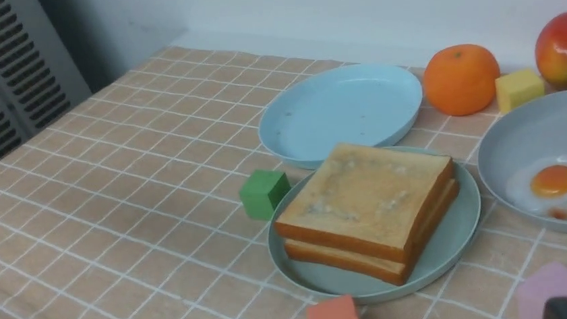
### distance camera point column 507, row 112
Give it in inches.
23.3 in

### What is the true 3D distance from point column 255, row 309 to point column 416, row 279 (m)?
0.139 m

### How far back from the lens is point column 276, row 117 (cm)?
71.3 cm

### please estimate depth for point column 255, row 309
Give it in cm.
49.7 cm

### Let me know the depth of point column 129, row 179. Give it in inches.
28.6 in

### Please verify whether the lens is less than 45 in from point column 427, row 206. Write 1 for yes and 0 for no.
1

